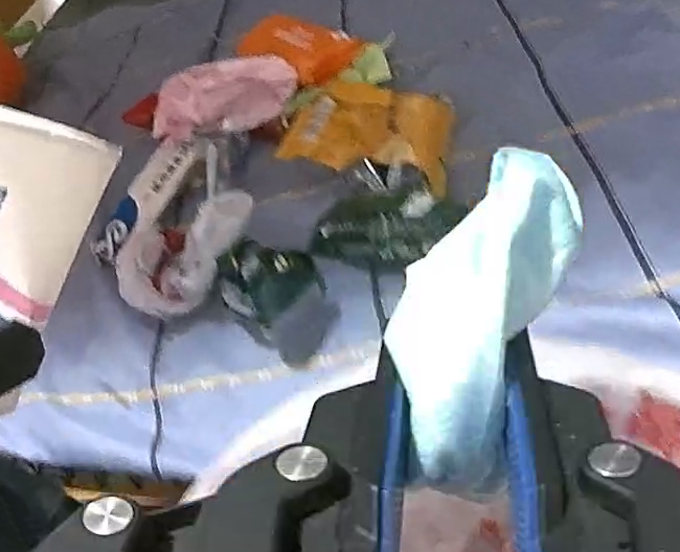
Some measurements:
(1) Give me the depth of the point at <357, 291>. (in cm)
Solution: I'd say 42.1 centimetres.
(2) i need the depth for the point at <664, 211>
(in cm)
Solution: 37.6 centimetres or so.
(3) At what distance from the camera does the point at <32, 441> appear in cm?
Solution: Roughly 43.2 centimetres.
